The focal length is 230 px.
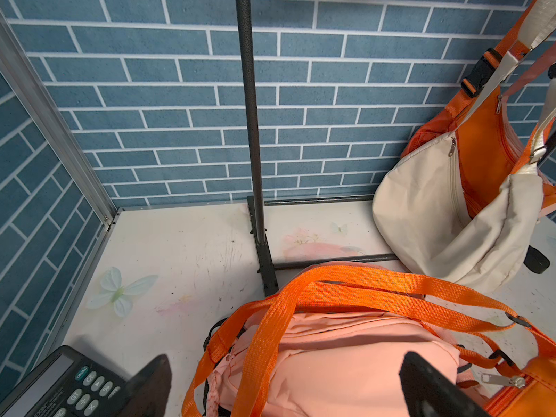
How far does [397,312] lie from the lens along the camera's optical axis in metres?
0.276

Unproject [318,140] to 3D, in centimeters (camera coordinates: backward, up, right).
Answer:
(-55.9, 14.9, 9.6)

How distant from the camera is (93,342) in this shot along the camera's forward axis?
14.45 inches

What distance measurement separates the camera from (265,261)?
45.7cm

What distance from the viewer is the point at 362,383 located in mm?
213

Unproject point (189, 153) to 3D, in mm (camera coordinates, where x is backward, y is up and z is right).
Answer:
(-528, 110, -193)

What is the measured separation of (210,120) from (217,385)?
43.0cm

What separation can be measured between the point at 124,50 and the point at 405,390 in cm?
53.7

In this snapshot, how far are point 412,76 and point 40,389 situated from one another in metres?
0.797

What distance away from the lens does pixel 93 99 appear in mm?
441

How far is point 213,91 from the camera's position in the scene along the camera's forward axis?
460mm

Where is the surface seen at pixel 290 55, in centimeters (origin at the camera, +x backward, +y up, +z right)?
(-43.6, 25.7, 2.3)

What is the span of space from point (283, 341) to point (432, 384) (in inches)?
7.73

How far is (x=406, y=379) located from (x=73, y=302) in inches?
20.91

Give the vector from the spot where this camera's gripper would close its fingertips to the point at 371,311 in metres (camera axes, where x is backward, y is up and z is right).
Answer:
(-0.187, -0.064, 0.113)

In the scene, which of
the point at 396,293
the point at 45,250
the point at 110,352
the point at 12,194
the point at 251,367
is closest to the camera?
the point at 251,367

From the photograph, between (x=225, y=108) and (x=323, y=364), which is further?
(x=225, y=108)

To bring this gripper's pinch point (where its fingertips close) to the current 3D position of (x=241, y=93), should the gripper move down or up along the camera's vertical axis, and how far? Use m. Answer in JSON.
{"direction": "up", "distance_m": 0.262}

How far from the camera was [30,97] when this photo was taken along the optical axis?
0.428 m

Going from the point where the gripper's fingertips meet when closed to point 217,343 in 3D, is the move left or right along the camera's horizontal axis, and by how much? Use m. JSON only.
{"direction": "left", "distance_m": 0.078}

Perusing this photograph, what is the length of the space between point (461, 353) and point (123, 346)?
0.466 metres

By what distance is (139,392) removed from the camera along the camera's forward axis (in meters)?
0.068

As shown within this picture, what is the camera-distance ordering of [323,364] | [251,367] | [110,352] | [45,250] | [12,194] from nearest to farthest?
[251,367] → [323,364] → [110,352] → [12,194] → [45,250]

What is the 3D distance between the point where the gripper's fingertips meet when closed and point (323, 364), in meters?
0.167

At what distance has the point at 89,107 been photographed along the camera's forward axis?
44.7cm

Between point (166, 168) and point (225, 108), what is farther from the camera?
point (166, 168)
